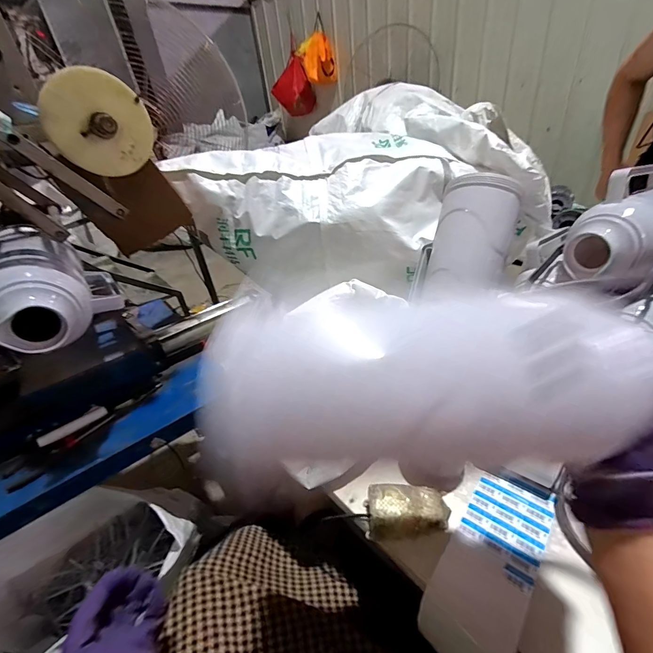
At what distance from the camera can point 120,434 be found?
2.153 ft

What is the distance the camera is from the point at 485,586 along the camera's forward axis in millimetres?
438

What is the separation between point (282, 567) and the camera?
63.4cm

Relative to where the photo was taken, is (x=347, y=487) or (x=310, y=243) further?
(x=310, y=243)

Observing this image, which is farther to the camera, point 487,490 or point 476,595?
point 487,490

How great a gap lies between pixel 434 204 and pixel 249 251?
1.496 feet

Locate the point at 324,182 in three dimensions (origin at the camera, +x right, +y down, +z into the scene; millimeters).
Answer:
(-3, -342, 828)

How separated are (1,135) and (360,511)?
0.698m

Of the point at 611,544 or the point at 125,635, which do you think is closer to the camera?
the point at 611,544

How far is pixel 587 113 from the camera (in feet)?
6.864

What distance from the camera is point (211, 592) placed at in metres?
0.538

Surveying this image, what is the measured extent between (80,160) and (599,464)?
2.380ft

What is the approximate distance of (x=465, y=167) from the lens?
32.80 inches

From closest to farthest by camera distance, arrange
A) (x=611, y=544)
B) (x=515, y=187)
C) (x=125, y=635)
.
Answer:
(x=611, y=544) → (x=125, y=635) → (x=515, y=187)

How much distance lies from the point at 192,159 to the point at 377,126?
3.155 ft

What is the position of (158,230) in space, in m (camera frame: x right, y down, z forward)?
(-0.345, -0.199, 0.732)

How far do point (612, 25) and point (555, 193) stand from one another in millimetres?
1049

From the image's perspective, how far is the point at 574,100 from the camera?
6.950ft

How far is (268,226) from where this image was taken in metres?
0.822

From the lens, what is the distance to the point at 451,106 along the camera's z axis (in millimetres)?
1400

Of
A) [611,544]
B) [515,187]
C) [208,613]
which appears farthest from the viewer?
[515,187]

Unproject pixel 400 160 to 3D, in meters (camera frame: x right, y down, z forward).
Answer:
(0.177, -0.395, 0.824)

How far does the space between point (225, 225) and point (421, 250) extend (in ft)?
1.523
